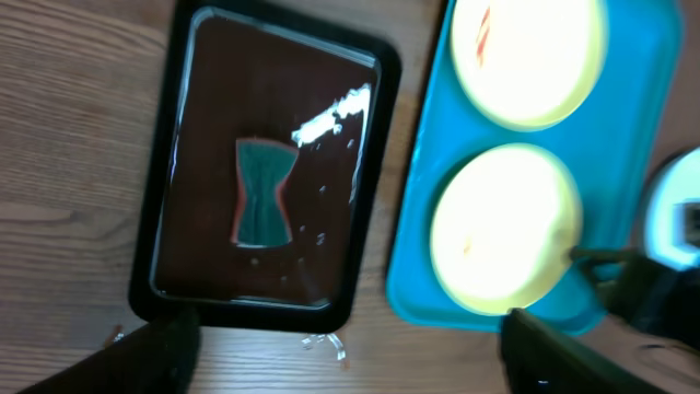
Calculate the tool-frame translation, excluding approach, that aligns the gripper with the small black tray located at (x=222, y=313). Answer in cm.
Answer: left 11.8 centimetres and down 16.7 centimetres
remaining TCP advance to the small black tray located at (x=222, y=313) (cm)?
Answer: approximately 17.5 centimetres
